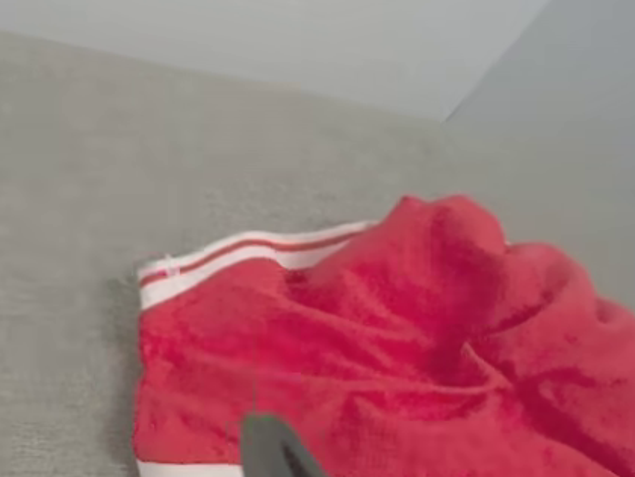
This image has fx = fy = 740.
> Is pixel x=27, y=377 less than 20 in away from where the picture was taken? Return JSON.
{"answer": true}
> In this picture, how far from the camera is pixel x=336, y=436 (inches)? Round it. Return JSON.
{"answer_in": 10}
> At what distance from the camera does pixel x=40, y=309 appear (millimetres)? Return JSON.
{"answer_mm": 276}
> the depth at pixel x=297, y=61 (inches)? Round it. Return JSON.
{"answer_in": 29}
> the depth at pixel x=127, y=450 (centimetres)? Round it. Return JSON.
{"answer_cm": 26}
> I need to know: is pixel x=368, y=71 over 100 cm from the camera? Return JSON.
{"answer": false}
